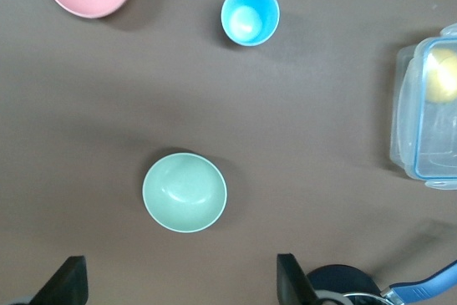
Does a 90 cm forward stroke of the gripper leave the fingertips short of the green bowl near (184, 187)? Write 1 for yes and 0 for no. 0
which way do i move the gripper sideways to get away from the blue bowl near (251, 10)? left
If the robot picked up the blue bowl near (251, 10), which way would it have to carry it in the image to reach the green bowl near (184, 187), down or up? down
